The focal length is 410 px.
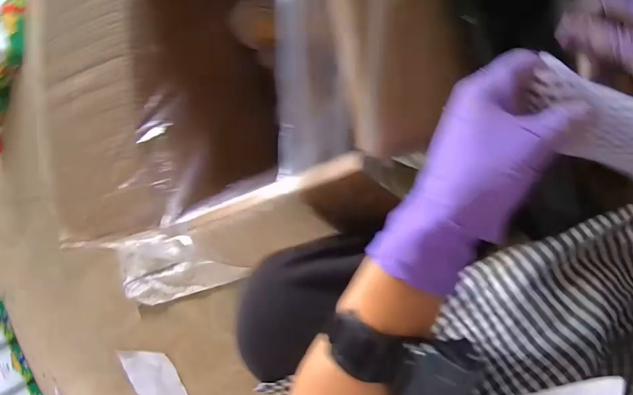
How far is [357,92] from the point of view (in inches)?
12.52

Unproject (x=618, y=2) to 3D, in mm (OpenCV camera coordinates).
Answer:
(195, -136, 199)

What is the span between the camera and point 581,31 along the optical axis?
226 millimetres

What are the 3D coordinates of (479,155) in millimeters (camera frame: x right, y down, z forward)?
(84, -22, 201)

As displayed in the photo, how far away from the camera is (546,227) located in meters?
0.314

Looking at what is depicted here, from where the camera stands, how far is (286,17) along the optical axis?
0.332 meters

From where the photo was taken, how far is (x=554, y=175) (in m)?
0.295

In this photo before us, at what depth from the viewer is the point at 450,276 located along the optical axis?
0.751 ft

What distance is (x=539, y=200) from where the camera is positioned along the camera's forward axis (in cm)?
30.7

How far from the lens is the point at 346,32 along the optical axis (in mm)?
313

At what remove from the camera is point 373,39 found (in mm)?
315
